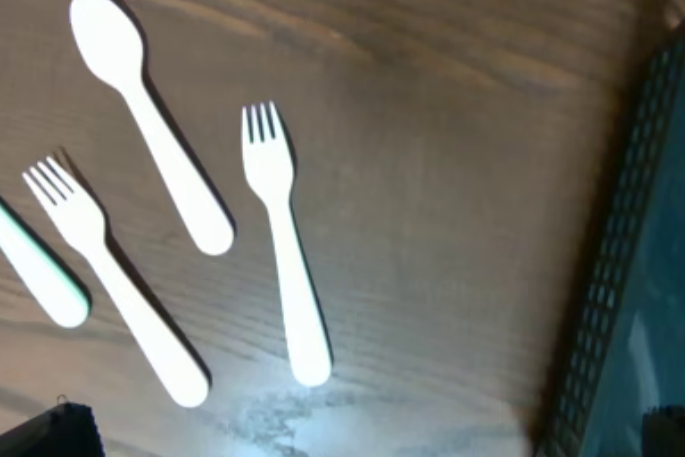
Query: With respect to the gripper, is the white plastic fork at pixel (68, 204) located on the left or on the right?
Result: left
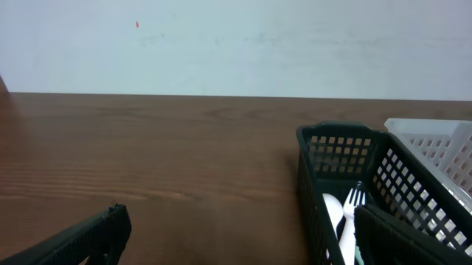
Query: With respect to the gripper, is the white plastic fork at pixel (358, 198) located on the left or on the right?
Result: right
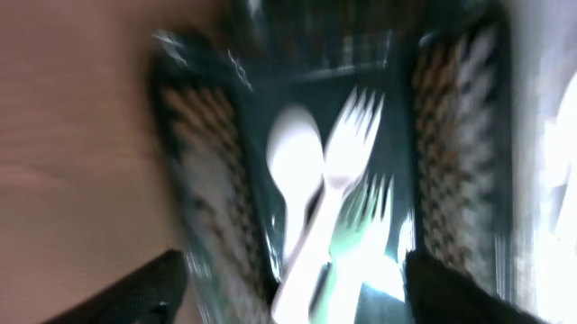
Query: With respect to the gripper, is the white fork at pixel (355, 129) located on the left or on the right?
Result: right
